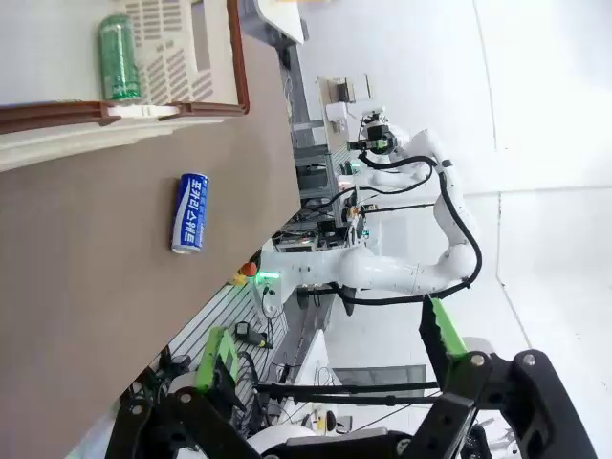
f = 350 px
the basket at (144, 109) depth from viewpoint (metres) = 0.238
more distant of the green drink can at (120, 57) / the blue can at (189, 213) = blue can
the blue can at (189, 213) estimated length (metres) = 0.139
